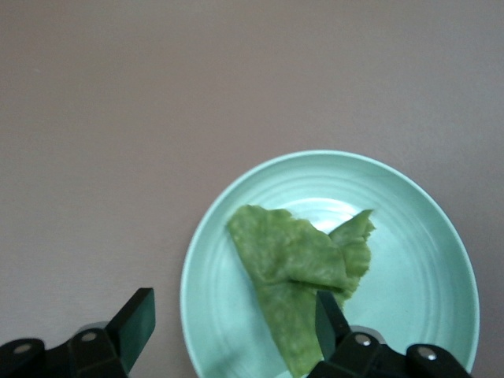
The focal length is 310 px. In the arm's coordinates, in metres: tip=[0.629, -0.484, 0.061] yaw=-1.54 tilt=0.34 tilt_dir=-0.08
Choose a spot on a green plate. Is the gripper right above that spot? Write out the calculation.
Green plate: at (425, 235)
Going straight down, the gripper lands at: (237, 299)
Gap right in the image ≈ 0.137 m
Gap up in the image ≈ 0.041 m
Image right, in the arm's axes = (cos(yaw), sin(yaw)) = (cos(-1.54), sin(-1.54)) = (0.031, -1.000)
Image up, in the arm's axes = (-sin(yaw), cos(yaw)) = (1.000, 0.031)
Move = gap right × image right + gap up × image up = 0.137 × (0.031, -1.000) + 0.041 × (1.000, 0.031) = (0.045, -0.136) m
New position = tip + move = (0.629, -0.484) + (0.045, -0.136) = (0.674, -0.620) m
Length of the move = √(0.045² + (-0.136)²) = 0.143 m
Lined up (within 0.02 m)? 0.143 ≥ 0.02, so no
